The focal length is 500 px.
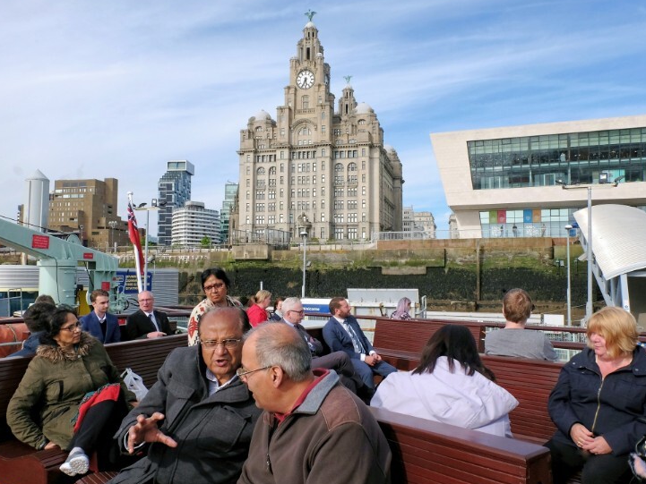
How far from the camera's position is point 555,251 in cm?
3597

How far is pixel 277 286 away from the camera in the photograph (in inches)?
1737

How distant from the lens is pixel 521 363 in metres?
3.67

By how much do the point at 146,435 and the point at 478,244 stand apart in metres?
38.4

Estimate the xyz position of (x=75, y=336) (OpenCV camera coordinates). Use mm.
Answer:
(-1779, 685, 3567)

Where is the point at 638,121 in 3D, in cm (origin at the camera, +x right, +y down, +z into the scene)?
(2531, -969, 4052)

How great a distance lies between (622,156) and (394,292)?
30.1 metres

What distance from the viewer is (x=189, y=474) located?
2541mm

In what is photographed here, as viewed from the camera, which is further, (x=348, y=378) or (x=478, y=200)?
(x=478, y=200)

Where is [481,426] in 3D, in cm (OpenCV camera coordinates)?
(80, 94, 253)

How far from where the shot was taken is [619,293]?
20.2 meters

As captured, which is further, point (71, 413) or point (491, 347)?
point (491, 347)

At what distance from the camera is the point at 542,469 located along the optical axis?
1.83 metres

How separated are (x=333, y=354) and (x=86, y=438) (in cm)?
186

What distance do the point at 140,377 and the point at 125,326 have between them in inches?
102

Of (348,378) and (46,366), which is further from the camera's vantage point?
(348,378)

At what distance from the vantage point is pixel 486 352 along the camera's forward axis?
14.8ft

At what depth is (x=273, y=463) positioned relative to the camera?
206 cm

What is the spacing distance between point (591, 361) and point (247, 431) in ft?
6.79

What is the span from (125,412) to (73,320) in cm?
76

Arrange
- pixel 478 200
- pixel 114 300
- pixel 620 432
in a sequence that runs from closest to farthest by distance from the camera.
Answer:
pixel 620 432 → pixel 114 300 → pixel 478 200

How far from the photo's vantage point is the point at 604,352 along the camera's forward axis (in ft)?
9.63

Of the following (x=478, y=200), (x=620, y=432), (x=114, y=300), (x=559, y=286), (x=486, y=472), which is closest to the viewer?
(x=486, y=472)
